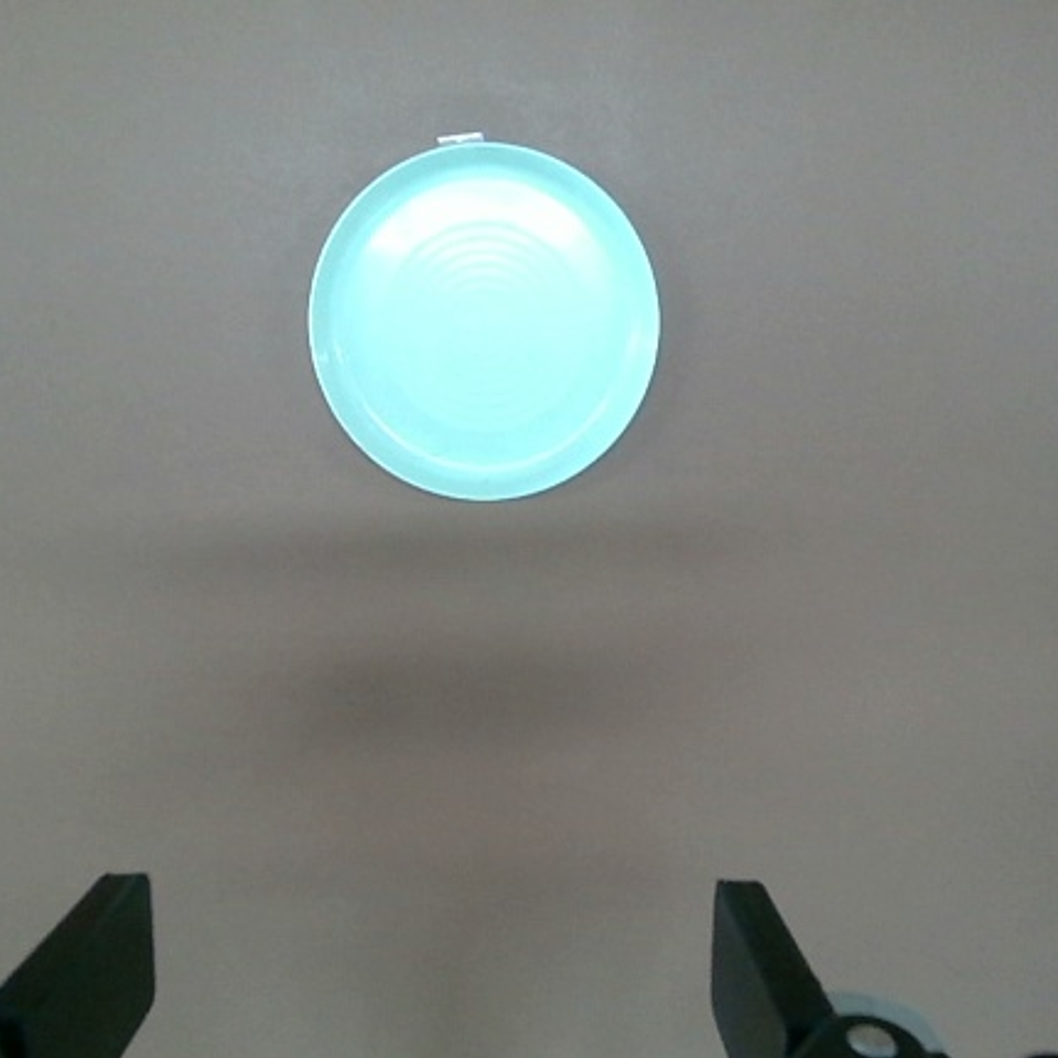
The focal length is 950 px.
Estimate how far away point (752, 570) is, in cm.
55.2
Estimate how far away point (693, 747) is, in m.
0.575
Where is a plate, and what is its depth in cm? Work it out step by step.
Position in the image: (484, 290)
Edges: (484, 143), (484, 499)
Apparent size = 499 - 143 = 356 px
Actual size ≈ 18.6 cm
Depth = focal length * actual size / apparent size = 950 * 18.6 / 356 = 49.6 cm
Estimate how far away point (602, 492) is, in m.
0.540
